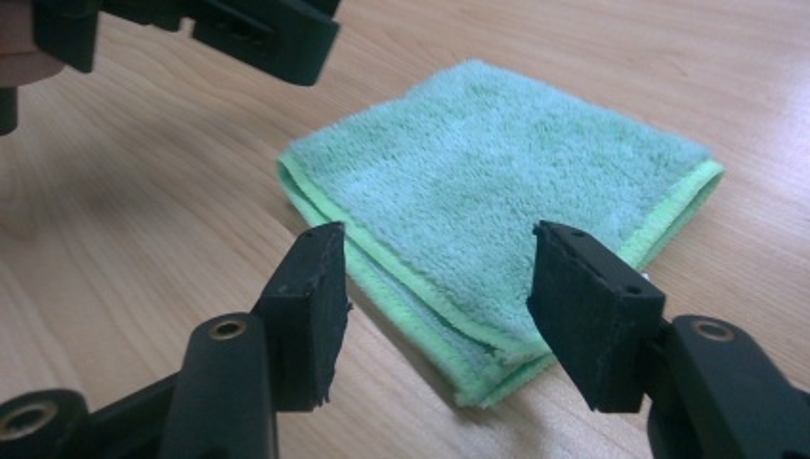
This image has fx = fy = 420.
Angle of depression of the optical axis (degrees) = 50
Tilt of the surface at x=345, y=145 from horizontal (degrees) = 33
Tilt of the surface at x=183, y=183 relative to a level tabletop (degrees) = 0
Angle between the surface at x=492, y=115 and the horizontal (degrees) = 7
